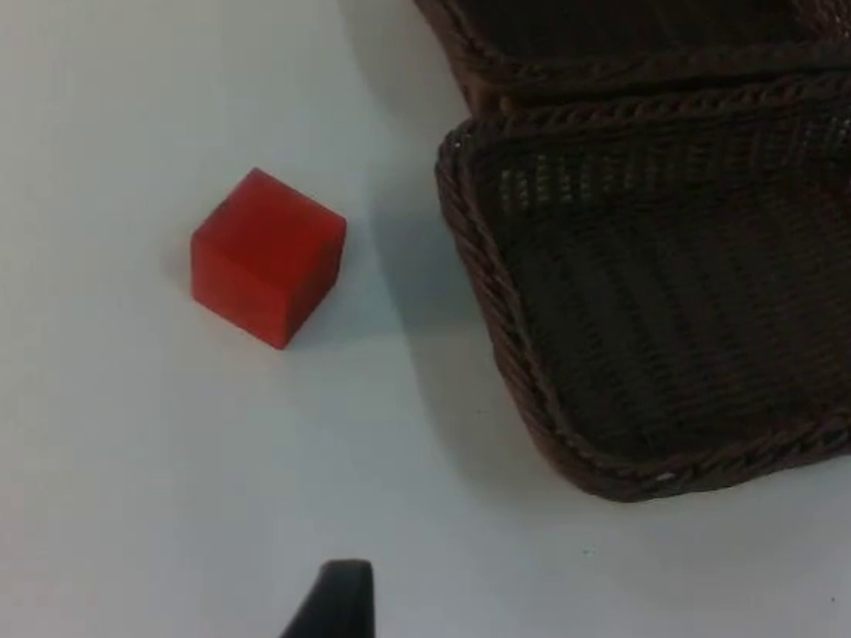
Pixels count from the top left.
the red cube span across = 67 millimeters
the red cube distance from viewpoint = 401 millimeters
